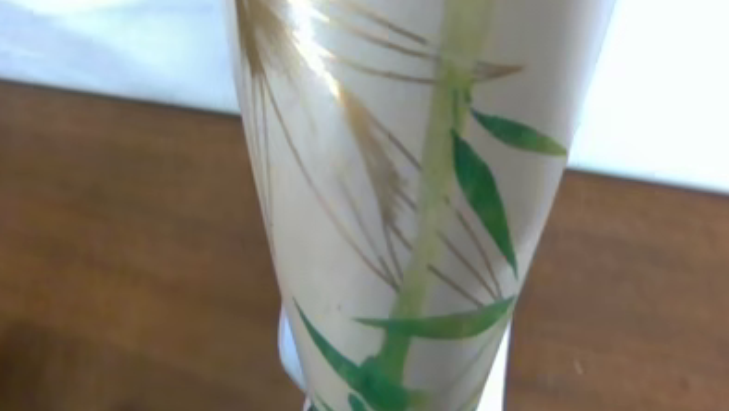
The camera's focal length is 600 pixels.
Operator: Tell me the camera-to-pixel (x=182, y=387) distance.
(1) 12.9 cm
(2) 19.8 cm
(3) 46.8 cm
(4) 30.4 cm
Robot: 4
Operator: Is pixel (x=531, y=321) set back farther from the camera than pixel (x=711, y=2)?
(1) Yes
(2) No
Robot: 1
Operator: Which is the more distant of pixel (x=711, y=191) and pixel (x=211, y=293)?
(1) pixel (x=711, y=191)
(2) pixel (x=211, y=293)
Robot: 2
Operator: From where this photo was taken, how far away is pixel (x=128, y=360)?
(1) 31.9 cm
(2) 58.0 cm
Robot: 1
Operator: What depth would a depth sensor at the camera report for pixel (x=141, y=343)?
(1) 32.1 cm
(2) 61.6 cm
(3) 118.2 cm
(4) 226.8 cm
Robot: 1
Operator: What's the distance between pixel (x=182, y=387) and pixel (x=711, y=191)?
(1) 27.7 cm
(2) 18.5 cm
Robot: 1
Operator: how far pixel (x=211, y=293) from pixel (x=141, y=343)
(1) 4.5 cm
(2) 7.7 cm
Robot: 1
